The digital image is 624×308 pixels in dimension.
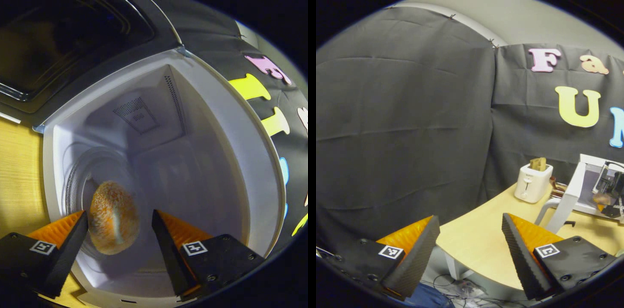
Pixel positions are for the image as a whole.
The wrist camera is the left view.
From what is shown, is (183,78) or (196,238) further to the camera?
(183,78)

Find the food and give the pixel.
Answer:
[113, 217]

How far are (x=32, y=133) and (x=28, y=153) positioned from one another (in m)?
0.039

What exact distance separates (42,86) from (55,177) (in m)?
0.127

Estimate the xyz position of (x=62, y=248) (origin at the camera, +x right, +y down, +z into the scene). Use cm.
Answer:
(-5.6, 7.4, 5.6)

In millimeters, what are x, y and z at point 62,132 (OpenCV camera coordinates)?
(-123, -35, 157)

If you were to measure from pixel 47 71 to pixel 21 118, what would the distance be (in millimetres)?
86

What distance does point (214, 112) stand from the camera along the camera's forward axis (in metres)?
0.091

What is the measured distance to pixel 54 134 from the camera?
0.472ft

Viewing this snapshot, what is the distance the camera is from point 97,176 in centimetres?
19.7

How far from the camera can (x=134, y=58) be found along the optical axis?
4.35 inches

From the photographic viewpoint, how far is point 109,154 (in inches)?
9.63

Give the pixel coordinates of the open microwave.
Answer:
[258,171]

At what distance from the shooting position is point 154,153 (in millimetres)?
348

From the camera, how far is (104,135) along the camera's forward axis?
22.7cm

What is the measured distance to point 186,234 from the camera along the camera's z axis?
93 mm

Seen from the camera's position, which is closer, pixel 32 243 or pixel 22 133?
pixel 32 243

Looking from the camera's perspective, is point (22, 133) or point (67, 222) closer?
point (67, 222)

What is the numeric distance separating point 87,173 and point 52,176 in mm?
58
